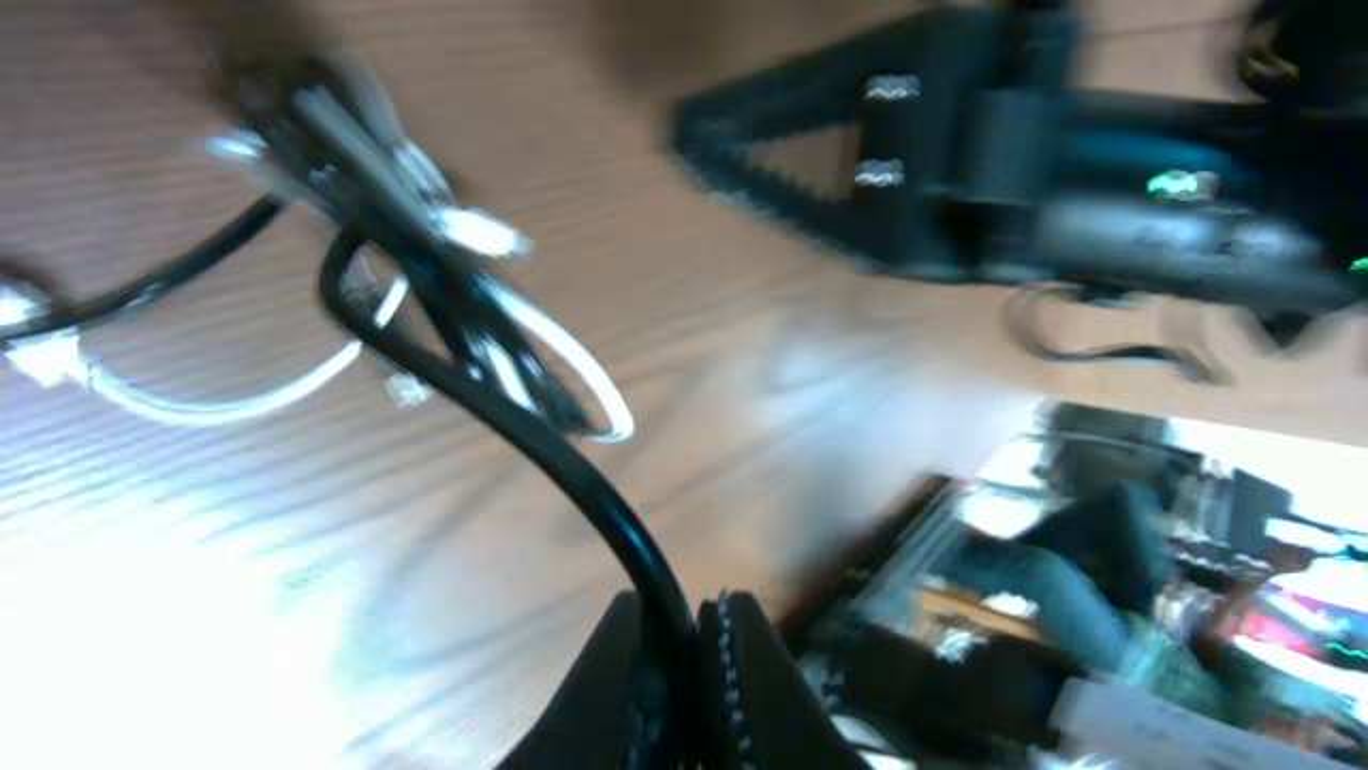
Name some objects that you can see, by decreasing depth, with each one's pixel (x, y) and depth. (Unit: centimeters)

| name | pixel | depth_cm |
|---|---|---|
| white cable | [620, 426] | 31.7 |
| white cable | [101, 381] | 17.9 |

